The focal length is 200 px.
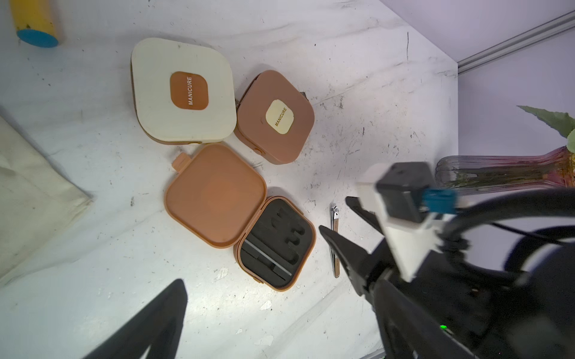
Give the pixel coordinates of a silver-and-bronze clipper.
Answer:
(335, 225)

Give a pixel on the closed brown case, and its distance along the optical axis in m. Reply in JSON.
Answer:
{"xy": [275, 116], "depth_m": 0.289}

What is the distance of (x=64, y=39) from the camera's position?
0.670 ft

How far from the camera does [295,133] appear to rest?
30.3cm

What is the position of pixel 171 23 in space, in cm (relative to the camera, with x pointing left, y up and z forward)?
(14.0, 18.0, 25.3)

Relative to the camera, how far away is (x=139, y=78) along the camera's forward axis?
21.1cm

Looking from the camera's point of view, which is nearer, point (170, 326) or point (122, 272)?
point (170, 326)

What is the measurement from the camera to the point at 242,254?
27.0 cm

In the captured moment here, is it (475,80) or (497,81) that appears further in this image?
(475,80)

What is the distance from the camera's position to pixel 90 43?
214 mm

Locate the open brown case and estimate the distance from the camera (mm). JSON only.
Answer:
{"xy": [239, 218], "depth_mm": 272}

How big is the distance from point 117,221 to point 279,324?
9.98 inches

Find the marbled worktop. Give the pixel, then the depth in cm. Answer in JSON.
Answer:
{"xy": [93, 124], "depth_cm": 21.2}

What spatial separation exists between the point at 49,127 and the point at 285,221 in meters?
0.28

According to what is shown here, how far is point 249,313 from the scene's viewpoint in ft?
0.93

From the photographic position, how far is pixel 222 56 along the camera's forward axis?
0.26 m

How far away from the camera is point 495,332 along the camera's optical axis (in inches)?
5.38

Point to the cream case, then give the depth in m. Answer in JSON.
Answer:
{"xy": [184, 92], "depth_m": 0.231}

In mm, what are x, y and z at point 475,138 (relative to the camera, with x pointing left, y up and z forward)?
(-598, 111, 627)

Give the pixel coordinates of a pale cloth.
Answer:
[31, 192]

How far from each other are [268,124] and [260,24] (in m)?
0.16

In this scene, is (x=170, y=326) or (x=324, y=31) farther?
(x=324, y=31)

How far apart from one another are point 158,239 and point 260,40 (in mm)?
298
